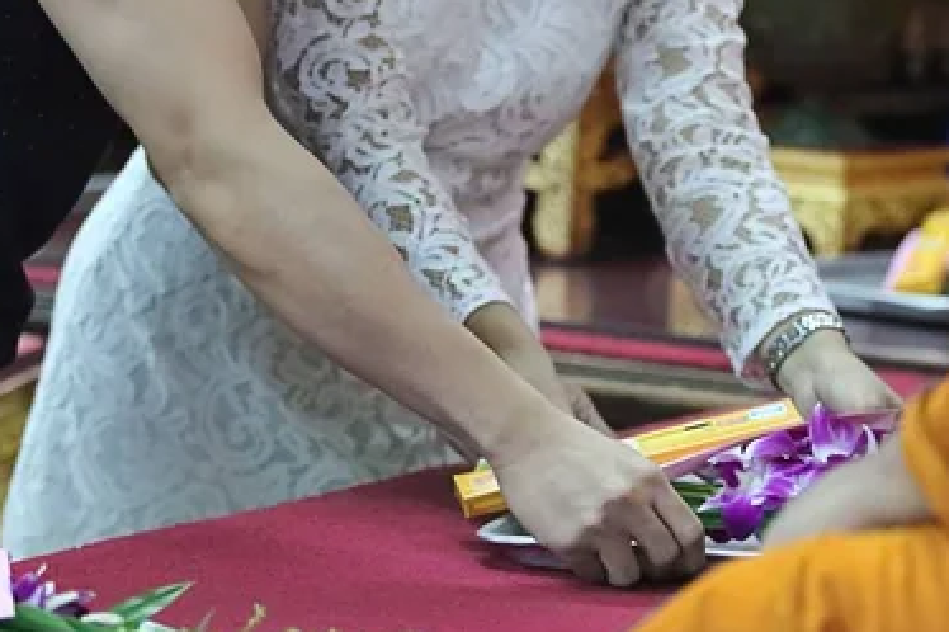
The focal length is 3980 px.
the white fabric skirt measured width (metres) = 0.32
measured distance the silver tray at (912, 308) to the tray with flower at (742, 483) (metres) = 1.10
